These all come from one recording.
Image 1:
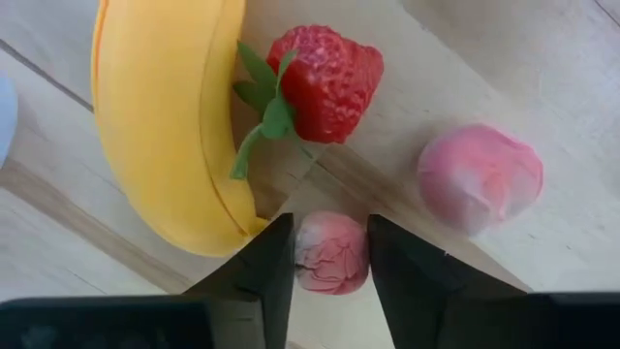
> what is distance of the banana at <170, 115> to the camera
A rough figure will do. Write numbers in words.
Eight centimetres.
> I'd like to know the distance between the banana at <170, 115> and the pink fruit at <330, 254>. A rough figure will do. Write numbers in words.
Six centimetres.
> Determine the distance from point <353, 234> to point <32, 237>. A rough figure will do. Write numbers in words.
Thirteen centimetres.
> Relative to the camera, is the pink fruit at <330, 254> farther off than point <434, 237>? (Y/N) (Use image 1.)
N.
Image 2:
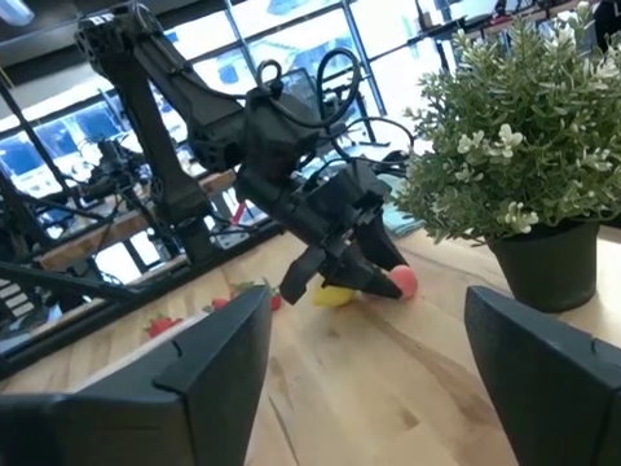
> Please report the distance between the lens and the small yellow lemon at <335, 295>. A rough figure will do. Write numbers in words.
Forty-seven centimetres.
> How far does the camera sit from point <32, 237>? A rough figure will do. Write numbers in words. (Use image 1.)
Twelve centimetres.
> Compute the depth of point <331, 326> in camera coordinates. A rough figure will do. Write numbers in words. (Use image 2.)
Forty-four centimetres.
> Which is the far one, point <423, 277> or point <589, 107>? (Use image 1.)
Point <589, 107>.
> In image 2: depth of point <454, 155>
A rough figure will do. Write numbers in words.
Twenty-nine centimetres.
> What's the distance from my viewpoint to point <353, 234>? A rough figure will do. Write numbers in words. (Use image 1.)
Ten centimetres.
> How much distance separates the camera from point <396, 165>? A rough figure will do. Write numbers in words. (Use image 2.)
Seventy-nine centimetres.
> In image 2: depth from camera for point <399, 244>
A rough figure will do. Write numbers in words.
Fifty-five centimetres.
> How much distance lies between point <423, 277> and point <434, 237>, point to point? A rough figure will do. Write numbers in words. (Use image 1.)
Six centimetres.
